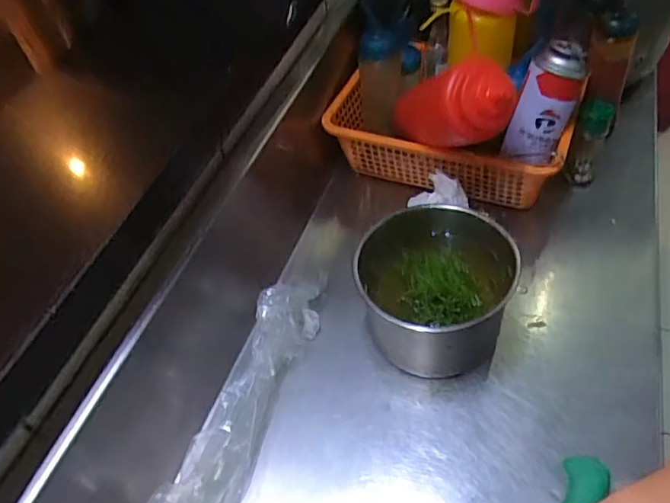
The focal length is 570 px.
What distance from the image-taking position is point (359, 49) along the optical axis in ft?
2.27

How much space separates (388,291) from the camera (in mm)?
594

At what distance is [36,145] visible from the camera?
2100mm

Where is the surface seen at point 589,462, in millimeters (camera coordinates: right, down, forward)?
(176, 146, 379)

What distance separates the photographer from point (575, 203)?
0.72 meters

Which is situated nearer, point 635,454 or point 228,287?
point 635,454

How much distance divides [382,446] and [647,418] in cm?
24.9

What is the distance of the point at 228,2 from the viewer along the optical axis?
26.03 inches

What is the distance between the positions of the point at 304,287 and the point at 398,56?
332mm

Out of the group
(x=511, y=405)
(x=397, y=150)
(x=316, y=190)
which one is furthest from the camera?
(x=316, y=190)

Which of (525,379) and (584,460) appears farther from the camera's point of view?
(525,379)

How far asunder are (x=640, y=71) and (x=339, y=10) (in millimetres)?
426

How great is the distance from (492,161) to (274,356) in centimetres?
32.1

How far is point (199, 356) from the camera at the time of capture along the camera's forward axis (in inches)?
23.69

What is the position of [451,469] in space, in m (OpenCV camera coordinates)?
(0.107, 0.199, 0.513)

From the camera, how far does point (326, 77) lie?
0.69 m

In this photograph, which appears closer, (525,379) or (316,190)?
(525,379)

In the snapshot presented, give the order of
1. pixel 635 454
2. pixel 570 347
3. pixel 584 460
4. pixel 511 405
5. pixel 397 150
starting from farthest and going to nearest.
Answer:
1. pixel 397 150
2. pixel 570 347
3. pixel 511 405
4. pixel 635 454
5. pixel 584 460

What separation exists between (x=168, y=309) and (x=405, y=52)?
43.4cm

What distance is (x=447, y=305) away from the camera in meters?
0.55

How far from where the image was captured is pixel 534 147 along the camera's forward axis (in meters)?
0.65

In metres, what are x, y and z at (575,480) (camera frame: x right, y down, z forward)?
(0.164, 0.156, 0.374)

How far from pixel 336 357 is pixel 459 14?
0.41 meters
